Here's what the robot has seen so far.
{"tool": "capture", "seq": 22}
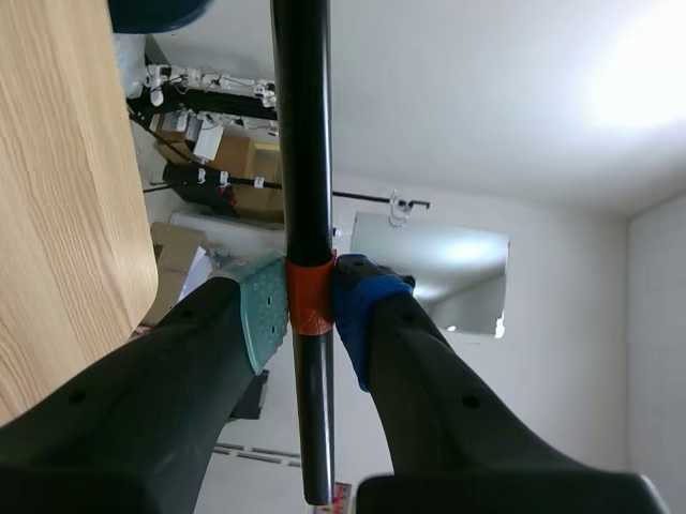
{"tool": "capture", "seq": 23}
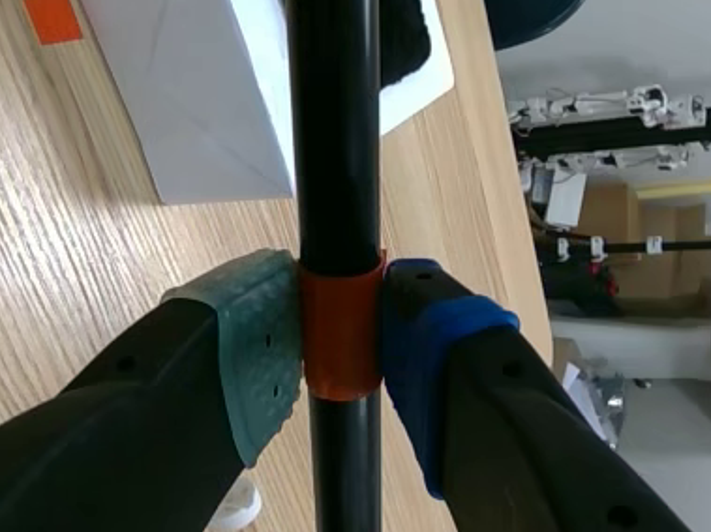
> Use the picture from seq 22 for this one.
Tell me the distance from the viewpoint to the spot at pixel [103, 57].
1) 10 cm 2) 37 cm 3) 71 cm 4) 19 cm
2) 37 cm
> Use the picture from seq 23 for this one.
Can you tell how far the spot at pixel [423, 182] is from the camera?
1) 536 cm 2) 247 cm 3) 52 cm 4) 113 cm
3) 52 cm
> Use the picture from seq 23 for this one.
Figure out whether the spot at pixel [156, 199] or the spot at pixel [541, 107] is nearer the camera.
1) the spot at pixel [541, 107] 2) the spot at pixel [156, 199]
2) the spot at pixel [156, 199]
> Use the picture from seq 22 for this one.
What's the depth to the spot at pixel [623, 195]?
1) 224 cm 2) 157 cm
1) 224 cm
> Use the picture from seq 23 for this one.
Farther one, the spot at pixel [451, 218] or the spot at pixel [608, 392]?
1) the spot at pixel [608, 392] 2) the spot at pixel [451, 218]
1) the spot at pixel [608, 392]
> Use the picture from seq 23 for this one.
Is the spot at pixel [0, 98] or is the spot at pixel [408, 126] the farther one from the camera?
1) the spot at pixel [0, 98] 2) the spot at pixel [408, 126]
2) the spot at pixel [408, 126]
